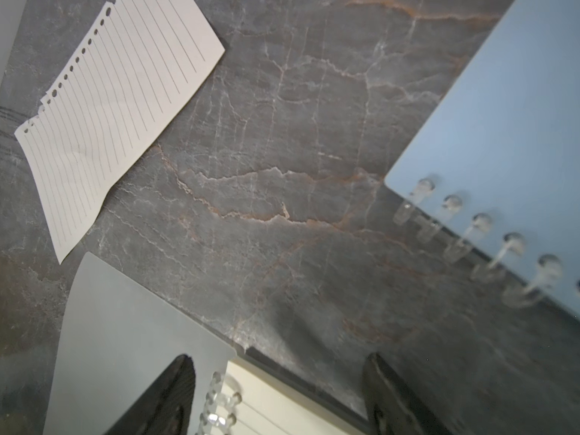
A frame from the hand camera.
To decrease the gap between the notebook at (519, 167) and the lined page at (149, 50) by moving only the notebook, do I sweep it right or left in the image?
left
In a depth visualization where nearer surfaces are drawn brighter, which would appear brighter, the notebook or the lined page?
the notebook
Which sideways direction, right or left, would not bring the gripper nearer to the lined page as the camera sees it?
right
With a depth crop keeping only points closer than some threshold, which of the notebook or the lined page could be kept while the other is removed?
the notebook
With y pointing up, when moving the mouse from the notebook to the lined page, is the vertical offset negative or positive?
positive
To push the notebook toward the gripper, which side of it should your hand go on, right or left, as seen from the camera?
right
